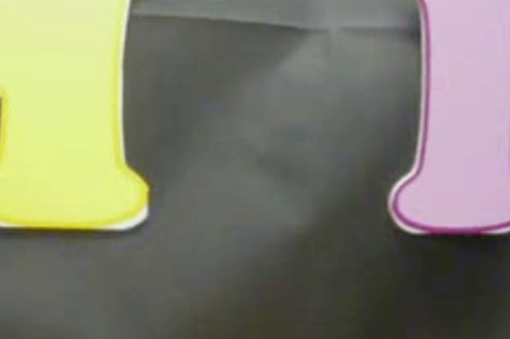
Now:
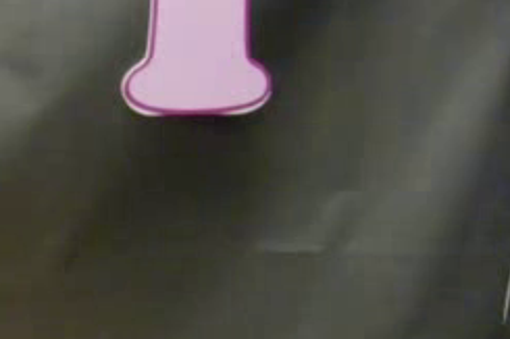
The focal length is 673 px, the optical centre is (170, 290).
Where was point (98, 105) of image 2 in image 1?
[365, 219]
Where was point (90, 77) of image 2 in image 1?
[356, 188]
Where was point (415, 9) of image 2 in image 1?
out of view
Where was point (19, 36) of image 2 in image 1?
[280, 135]
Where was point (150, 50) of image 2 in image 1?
[420, 161]
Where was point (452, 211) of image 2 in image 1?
out of view
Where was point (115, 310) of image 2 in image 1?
out of view
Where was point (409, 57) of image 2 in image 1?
out of view
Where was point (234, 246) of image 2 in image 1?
out of view
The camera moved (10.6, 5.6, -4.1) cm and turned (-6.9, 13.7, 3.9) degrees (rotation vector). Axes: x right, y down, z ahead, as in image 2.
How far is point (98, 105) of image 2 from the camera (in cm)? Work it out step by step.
Same point in image 1: (365, 219)
Lens distortion: too large to triangulate
Depth by eye ≈ 71.1 cm
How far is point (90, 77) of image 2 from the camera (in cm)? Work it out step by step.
Same point in image 1: (356, 188)
Lens distortion: too large to triangulate
Depth by eye ≈ 69.9 cm
